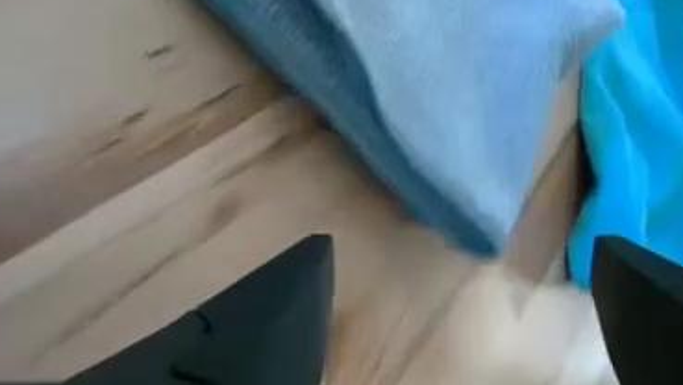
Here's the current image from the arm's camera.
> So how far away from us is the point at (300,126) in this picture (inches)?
Approximately 6.2in.
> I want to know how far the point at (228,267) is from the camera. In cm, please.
Roughly 14.1cm.
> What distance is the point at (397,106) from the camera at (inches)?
That's 6.0in.
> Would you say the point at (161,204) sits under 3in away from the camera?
no
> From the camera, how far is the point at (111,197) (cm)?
I'd say 12.1cm.
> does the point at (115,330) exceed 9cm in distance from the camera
yes
